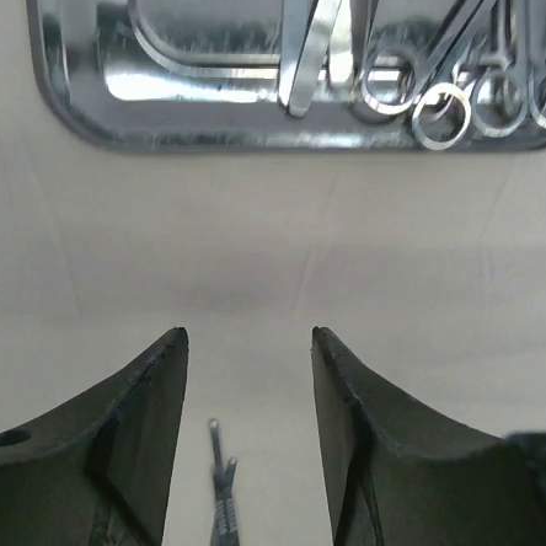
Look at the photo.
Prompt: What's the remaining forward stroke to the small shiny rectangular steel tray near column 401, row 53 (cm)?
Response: About 12 centimeters.

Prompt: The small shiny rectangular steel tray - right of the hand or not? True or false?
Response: True.

